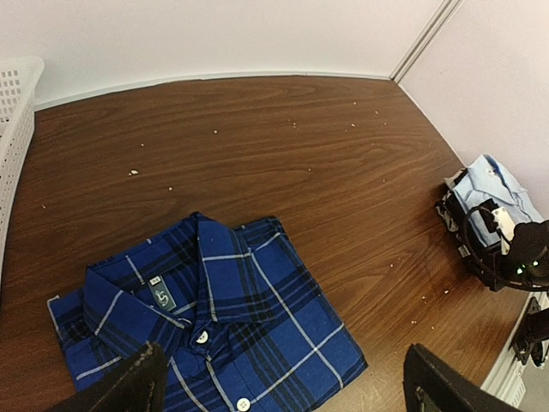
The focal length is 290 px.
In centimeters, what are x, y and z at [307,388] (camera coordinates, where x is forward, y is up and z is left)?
(24.5, -16.8, -2.5)

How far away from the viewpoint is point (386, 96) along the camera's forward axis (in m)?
0.677

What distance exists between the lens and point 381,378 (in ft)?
1.022

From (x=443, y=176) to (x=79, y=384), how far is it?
2.363 feet

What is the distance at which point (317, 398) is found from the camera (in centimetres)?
24.5

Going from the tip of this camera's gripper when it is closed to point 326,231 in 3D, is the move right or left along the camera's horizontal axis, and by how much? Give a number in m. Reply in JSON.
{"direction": "right", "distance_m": 0.060}

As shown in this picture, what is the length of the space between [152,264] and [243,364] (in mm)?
128

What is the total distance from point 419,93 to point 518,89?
310 millimetres

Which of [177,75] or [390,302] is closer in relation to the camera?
[390,302]

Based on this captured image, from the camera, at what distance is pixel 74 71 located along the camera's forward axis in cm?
33.8

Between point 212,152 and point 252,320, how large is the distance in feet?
0.795

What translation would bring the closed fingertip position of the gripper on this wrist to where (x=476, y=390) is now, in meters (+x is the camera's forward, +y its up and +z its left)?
(-0.037, 0.005, -0.052)

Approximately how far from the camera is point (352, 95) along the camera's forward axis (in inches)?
24.06

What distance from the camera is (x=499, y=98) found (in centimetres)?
56.0

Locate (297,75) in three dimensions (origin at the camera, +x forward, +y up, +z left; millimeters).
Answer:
(577, 303, -34)

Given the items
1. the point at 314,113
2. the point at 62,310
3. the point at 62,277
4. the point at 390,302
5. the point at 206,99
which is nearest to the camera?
the point at 62,310

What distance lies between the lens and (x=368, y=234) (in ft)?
1.370

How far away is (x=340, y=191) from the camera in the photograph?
1.448 feet

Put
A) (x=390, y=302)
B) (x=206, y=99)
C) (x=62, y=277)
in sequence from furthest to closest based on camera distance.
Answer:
(x=206, y=99), (x=390, y=302), (x=62, y=277)

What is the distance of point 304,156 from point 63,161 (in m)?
0.358

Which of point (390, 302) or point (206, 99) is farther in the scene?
point (206, 99)

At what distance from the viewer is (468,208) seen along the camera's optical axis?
44.8 centimetres

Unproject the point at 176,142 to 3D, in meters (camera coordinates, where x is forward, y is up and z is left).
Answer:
(0.382, 0.103, 0.150)

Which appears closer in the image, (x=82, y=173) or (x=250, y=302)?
(x=250, y=302)

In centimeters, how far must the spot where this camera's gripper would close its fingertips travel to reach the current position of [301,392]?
19.0

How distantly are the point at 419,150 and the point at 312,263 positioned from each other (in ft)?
1.370

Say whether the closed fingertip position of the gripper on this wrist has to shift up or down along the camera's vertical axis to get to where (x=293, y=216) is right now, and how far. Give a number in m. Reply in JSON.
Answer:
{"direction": "up", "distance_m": 0.050}
